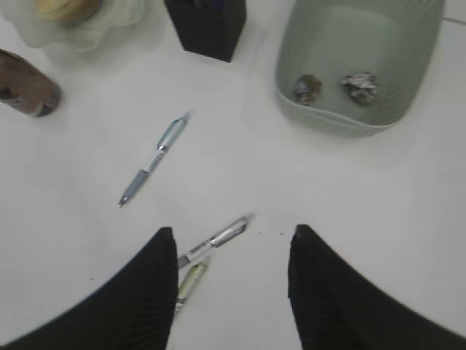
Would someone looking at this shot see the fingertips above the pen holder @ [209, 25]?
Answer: No.
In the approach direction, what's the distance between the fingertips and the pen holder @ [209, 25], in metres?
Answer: The pen holder @ [209, 25] is 0.347 metres ahead.
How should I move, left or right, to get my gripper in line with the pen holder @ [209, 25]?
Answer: I'd say left.
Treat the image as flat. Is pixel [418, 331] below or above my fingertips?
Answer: Pixel [418, 331] appears below the fingertips in the image.
